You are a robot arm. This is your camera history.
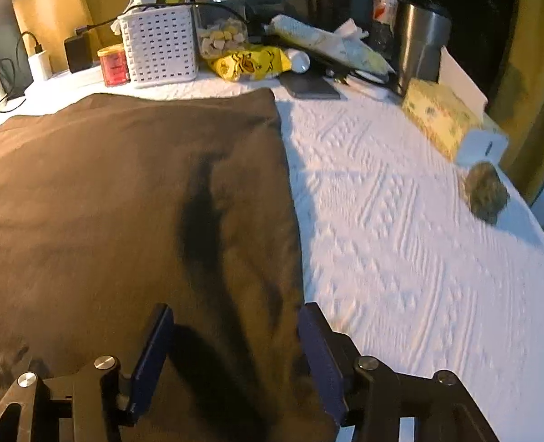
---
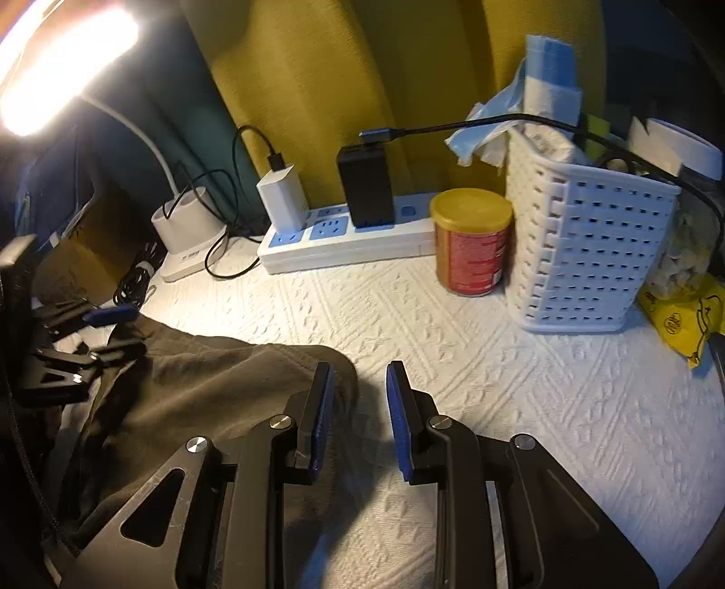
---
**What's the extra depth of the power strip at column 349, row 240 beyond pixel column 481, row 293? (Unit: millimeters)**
around 40 millimeters

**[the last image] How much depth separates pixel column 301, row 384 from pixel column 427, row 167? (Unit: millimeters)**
around 93 millimeters

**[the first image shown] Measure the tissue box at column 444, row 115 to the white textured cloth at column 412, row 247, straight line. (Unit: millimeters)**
around 183 millimeters

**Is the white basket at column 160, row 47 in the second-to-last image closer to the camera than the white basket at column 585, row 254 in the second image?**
no

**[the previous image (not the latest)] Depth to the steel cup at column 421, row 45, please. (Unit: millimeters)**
around 300 millimeters

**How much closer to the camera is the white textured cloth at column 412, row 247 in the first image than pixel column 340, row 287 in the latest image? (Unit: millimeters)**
51 millimeters

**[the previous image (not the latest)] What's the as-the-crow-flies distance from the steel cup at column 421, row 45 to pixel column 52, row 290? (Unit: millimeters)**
around 485 millimeters

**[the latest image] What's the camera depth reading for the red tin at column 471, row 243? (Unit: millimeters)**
around 164 millimeters

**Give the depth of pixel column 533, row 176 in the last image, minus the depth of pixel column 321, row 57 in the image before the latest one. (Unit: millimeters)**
-240 millimeters

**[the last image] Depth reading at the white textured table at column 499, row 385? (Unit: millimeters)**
around 143 millimeters

